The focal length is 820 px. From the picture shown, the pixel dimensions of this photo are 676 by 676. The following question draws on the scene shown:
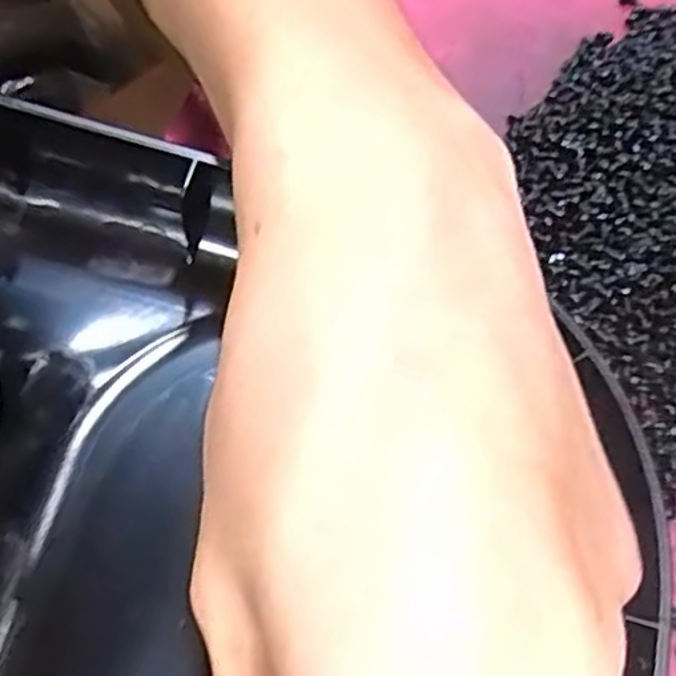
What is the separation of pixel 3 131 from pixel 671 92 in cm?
18.3

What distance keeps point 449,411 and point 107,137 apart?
4.34 inches

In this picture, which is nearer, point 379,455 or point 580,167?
point 379,455

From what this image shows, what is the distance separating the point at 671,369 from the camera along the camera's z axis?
0.21 meters

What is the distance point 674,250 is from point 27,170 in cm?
16.5

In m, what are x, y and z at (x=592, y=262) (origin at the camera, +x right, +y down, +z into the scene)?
(0.068, -0.020, 0.215)

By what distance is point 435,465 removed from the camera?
4.37 inches

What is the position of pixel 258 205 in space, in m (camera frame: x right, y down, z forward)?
(-0.013, -0.021, 0.131)

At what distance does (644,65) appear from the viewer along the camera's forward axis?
0.787 feet

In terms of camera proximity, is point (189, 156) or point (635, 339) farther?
point (635, 339)

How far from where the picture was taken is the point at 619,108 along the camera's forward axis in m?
0.23

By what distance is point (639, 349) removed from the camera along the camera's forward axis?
0.699ft

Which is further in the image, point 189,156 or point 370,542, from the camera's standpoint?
point 189,156

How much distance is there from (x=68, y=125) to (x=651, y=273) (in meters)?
0.15

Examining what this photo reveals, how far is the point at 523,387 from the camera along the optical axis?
0.12 m

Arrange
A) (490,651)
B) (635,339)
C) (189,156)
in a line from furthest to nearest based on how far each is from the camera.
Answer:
(635,339) → (189,156) → (490,651)

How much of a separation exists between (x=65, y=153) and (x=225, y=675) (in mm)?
118

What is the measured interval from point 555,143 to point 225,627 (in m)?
0.16

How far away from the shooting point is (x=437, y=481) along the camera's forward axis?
0.362 feet

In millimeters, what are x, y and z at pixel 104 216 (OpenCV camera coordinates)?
(-58, -30, 204)

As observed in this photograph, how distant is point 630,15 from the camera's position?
0.846 feet

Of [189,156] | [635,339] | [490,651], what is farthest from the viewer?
[635,339]

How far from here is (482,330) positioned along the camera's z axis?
0.12 metres
